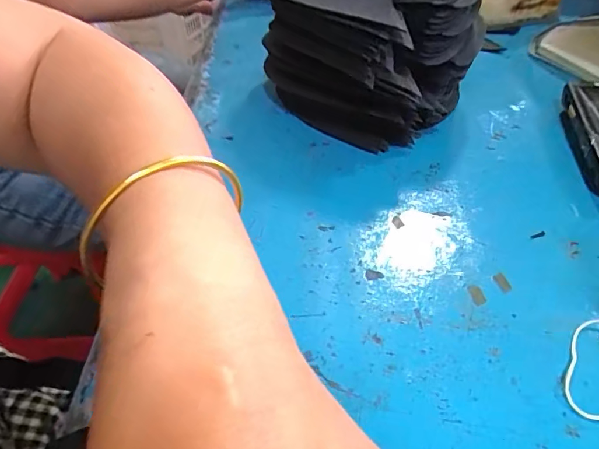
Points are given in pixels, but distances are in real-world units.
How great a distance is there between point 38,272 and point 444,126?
122.2cm

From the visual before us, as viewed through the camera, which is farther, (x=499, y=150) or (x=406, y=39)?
(x=499, y=150)

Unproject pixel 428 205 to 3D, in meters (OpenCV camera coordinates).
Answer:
(0.099, -0.015, 0.328)

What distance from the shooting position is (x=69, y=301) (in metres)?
1.279

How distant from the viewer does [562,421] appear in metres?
0.210

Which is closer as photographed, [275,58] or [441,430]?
[441,430]

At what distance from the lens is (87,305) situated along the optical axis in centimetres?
127.8

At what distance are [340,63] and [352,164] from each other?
0.081 metres

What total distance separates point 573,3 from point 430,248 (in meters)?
0.703

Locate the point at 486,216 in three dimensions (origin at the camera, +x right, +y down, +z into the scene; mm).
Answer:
(140, -6, 319)

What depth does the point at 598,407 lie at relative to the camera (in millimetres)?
213

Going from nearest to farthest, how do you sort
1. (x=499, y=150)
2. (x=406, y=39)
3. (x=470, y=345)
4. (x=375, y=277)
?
(x=470, y=345)
(x=375, y=277)
(x=406, y=39)
(x=499, y=150)

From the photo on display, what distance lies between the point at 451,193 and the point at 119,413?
0.297m

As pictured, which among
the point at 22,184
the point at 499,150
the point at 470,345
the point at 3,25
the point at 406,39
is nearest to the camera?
the point at 3,25

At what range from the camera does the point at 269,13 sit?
611 millimetres

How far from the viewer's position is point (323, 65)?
1.112ft

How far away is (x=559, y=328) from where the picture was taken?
0.247 meters

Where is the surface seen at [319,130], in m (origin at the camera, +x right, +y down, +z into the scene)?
(0.019, -0.085, 0.401)

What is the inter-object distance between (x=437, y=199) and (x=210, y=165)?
0.219 metres

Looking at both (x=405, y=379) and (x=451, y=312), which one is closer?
(x=405, y=379)

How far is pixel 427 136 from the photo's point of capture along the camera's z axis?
0.401m

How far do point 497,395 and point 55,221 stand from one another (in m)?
0.611

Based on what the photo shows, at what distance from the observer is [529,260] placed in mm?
285
